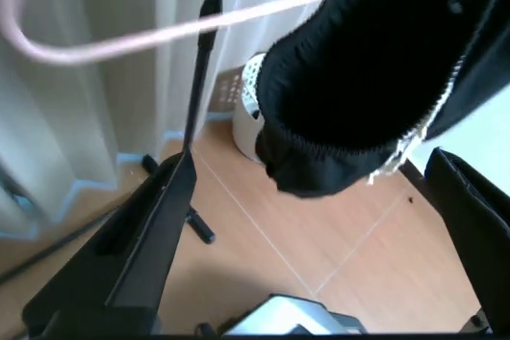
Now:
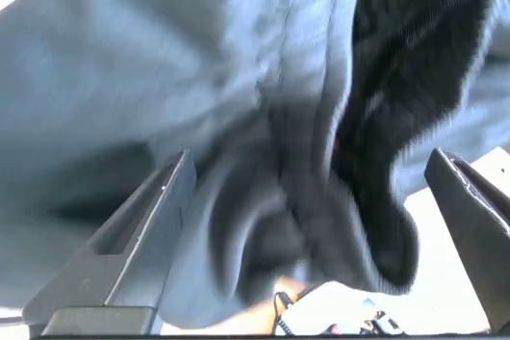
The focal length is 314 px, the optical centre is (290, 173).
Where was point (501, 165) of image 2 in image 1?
[410, 195]
